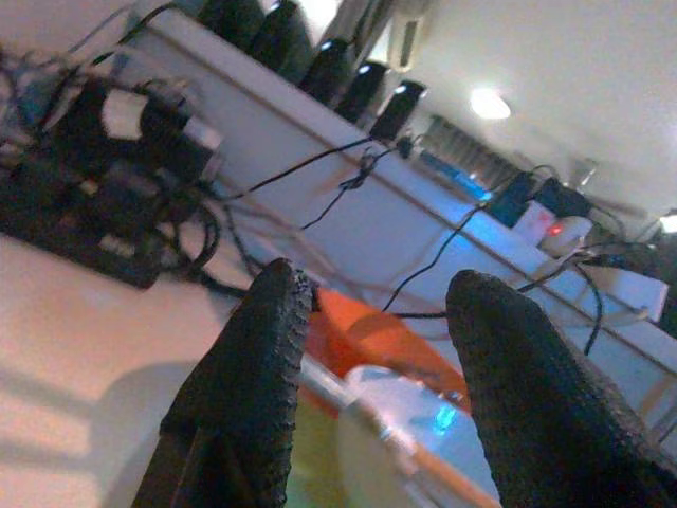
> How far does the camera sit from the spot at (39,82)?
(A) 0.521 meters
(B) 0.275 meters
A
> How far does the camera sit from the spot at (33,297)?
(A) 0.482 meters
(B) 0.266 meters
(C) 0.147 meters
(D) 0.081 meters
B
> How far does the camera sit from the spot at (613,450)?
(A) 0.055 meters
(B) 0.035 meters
A
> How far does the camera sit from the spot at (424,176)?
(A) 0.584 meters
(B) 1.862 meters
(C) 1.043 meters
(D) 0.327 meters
A
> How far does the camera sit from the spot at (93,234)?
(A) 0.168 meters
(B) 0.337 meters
B
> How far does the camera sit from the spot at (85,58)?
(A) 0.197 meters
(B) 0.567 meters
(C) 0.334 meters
B
